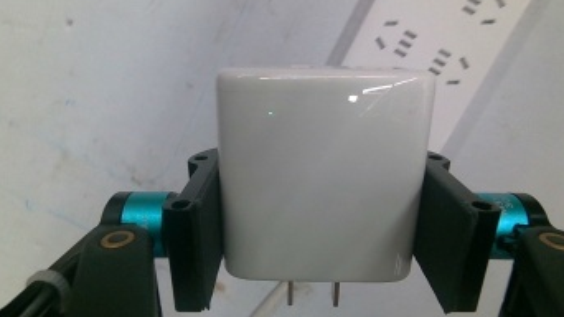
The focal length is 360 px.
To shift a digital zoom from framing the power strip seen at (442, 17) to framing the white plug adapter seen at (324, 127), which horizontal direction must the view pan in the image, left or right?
left
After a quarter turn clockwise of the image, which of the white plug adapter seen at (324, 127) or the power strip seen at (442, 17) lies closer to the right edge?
the power strip
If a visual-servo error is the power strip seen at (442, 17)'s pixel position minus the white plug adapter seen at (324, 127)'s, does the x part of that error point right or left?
right
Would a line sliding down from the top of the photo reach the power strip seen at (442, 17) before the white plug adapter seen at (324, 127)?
yes
